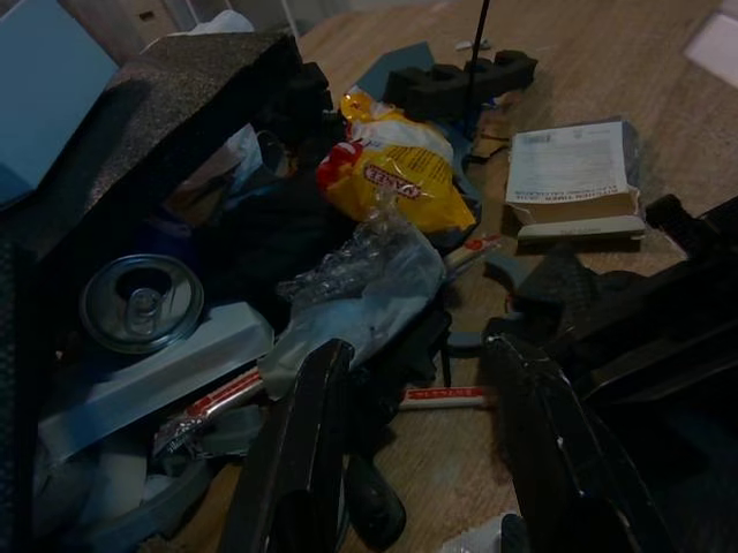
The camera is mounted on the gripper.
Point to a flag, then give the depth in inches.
I don't see a flag.
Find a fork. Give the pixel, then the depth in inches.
The camera can't see the fork from here.
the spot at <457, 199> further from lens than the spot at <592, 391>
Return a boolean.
true
